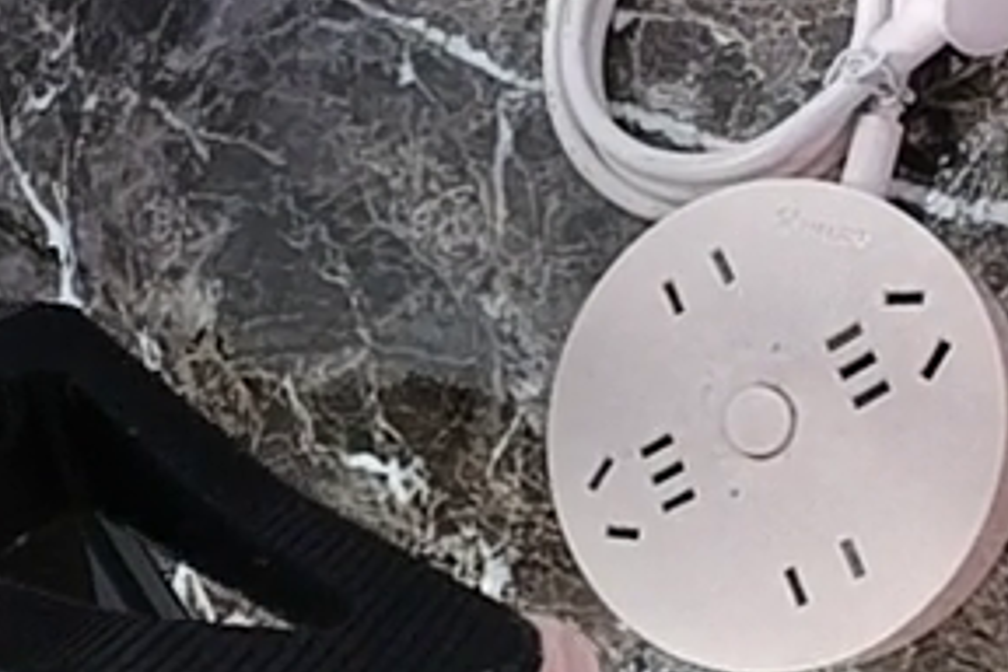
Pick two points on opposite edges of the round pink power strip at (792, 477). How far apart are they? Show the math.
Actual size ~ 9.7 cm
Edge pixels: (792, 183), (792, 670)
Size in the image = 670 - 183 = 487 px
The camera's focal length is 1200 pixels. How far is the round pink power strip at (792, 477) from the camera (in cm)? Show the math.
Distance from the camera = focal length * actual size / size in the image = 1200 * 9.7 / 487 = 23.9 cm
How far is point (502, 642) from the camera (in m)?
0.09
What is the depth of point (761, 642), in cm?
21.9
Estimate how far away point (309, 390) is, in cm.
34.7
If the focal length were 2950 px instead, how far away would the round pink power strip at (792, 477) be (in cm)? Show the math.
Distance from the camera = focal length * actual size / size in the image = 2950 * 9.7 / 487 = 58.8 cm
